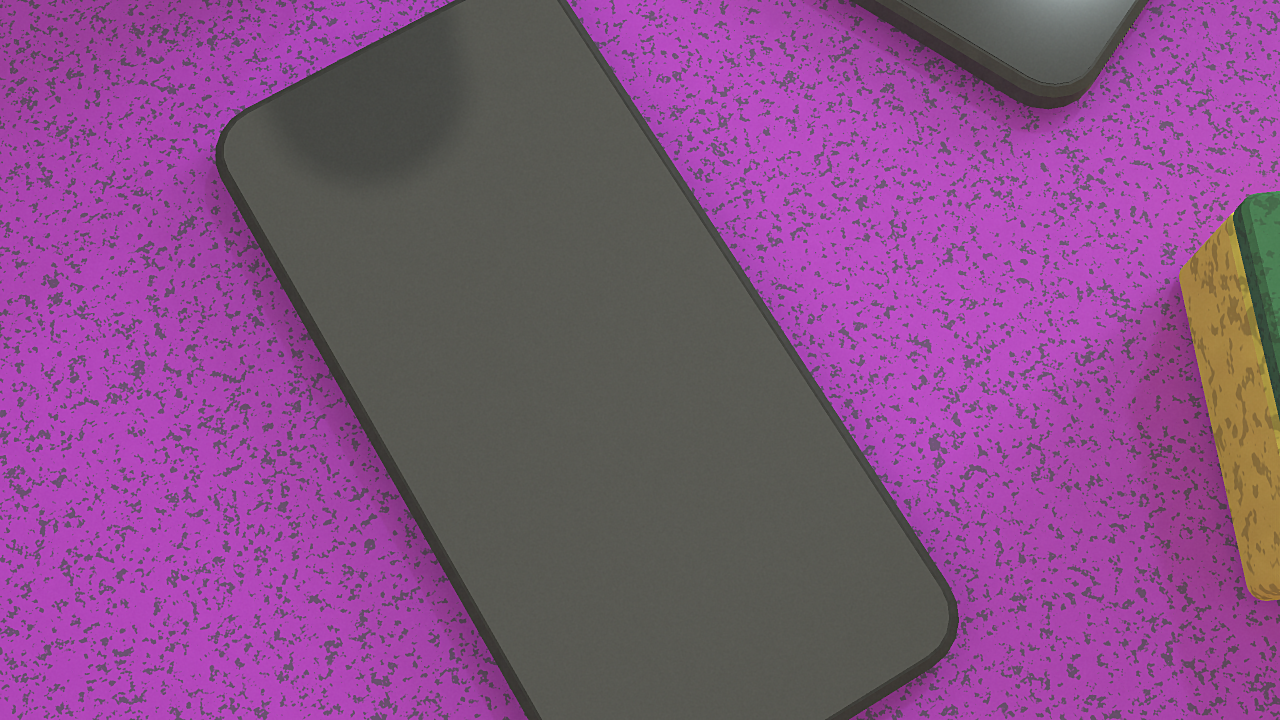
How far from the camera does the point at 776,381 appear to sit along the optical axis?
0.297 m

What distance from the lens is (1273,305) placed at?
0.896 ft

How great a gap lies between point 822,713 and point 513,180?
0.361 ft

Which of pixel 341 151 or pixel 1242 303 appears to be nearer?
pixel 1242 303

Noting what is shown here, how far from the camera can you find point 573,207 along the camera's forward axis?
1.005 ft

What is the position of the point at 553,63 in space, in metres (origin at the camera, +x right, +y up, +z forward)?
(-0.016, 0.056, 0.315)

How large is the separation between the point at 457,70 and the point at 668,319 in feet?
0.206

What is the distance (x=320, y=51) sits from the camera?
0.324m

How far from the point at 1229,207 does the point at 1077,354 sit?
4.3 cm

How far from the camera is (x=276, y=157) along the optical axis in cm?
30.9

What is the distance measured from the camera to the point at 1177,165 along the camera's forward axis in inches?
12.56

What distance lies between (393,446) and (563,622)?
0.141 feet

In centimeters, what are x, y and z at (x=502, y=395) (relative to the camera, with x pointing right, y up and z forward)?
(-2.4, -0.6, 29.6)

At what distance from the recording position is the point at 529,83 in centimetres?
31.4

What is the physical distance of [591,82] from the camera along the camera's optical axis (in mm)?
314

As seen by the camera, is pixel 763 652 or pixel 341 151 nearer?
pixel 763 652

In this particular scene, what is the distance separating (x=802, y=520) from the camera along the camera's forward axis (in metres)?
0.290

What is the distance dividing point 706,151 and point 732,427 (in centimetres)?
5.7

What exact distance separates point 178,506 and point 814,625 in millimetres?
114

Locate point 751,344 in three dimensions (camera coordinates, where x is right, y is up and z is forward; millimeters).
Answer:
(20, 3, 299)
